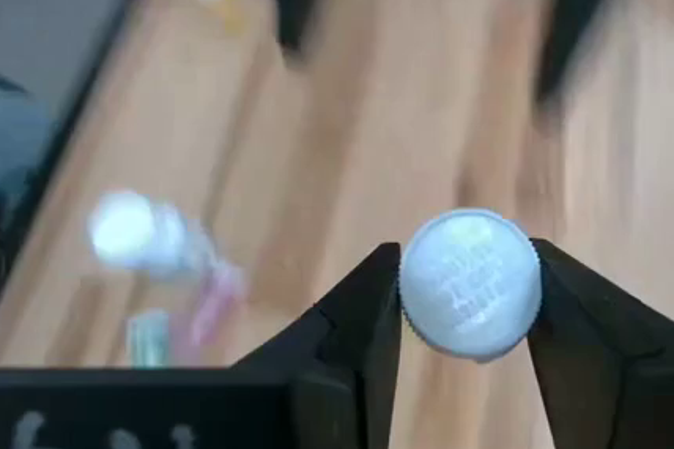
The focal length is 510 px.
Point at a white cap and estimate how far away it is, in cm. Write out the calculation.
Position in the image: (470, 276)
Opposite edges: (470, 210), (470, 356)
Size in the image = 356 - 210 = 146 px
Physical size ≈ 2.5 cm
Depth = focal length × physical size / size in the image = 510 × 2.5 / 146 = 8.7 cm
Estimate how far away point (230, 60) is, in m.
0.45
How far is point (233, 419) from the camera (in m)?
0.04
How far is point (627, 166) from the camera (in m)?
0.39
